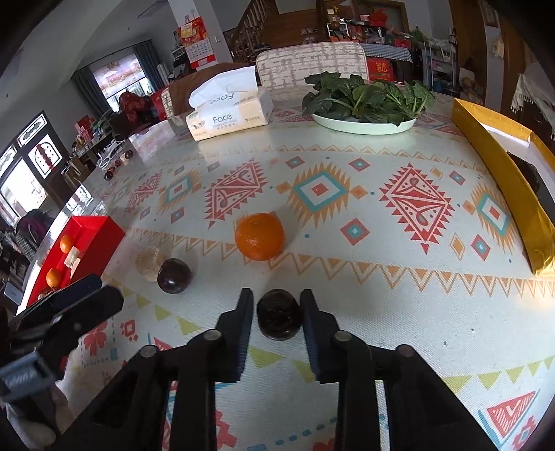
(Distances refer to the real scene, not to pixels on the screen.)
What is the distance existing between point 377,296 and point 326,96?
0.826 ft

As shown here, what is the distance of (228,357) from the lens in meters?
0.068

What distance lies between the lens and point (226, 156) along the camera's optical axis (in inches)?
10.72

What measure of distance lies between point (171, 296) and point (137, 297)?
45 millimetres

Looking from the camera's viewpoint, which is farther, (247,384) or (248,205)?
(248,205)

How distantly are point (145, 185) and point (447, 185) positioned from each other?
417mm

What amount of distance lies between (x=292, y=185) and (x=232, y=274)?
10.3 centimetres

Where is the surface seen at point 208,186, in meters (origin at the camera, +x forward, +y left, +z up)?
(0.237, 0.077, 0.062)

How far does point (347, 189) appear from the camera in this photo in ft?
0.586

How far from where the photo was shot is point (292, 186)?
197 millimetres

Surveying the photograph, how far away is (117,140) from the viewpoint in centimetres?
245.9

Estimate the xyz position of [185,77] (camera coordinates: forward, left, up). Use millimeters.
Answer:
(670, 386, 710)

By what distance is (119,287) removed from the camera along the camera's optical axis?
0.177 metres

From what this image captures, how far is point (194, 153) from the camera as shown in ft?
1.041

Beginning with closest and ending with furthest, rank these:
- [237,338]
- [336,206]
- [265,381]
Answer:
[237,338] < [265,381] < [336,206]

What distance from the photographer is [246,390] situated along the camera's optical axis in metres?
0.101

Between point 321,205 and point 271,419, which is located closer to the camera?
point 271,419
